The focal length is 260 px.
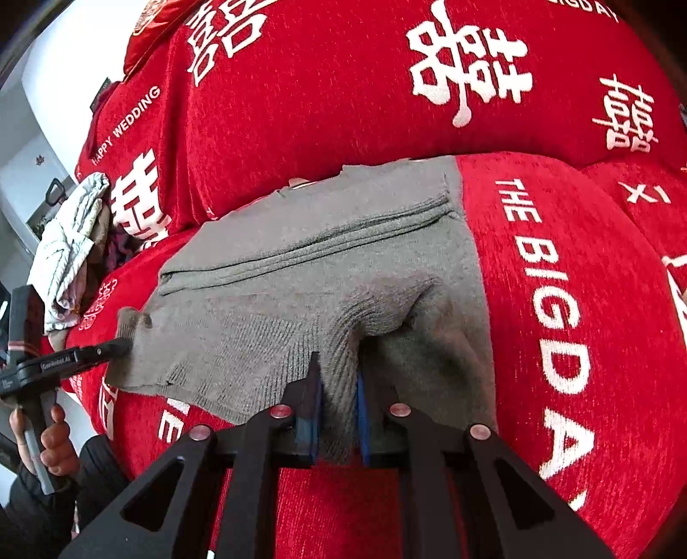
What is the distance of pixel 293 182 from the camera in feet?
1.470

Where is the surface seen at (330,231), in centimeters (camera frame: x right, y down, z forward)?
(-0.5, -5.3, 22.1)

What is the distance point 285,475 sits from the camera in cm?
12.1

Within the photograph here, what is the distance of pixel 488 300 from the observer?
0.467 ft

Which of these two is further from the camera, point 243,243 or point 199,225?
point 199,225

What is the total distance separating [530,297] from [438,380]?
0.268ft

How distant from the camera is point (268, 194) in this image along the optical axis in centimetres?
48.1

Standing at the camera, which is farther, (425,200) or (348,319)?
(425,200)

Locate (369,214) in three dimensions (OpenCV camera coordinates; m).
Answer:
(0.026, -0.065, 0.212)

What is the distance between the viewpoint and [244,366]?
0.537ft

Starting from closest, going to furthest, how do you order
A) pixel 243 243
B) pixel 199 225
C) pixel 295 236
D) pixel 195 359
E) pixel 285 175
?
1. pixel 195 359
2. pixel 295 236
3. pixel 243 243
4. pixel 285 175
5. pixel 199 225

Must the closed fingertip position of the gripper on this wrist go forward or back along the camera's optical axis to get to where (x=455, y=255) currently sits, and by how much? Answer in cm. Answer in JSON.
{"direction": "forward", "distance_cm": 3.7}

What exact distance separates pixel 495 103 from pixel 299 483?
17.74 inches

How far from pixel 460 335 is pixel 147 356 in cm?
28.3

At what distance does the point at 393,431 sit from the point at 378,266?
0.139m

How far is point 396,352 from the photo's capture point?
0.126m

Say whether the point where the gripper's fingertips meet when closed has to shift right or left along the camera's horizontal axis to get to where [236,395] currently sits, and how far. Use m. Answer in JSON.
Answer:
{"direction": "left", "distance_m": 0.065}

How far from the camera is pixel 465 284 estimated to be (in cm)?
14.8

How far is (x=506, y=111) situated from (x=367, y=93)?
201 millimetres

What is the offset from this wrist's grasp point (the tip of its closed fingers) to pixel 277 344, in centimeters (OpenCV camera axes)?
(-4.0, -0.3, 3.6)

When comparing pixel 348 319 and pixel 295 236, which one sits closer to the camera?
pixel 348 319

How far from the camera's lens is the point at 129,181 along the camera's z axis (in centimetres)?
54.9

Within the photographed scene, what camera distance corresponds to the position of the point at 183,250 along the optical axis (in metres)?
0.360

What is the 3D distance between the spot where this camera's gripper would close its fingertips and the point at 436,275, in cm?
8.7

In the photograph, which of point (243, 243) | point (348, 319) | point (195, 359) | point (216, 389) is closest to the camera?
point (348, 319)

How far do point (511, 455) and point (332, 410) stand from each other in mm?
67

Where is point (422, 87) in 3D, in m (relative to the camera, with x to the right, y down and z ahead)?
(0.115, -0.277, 0.263)
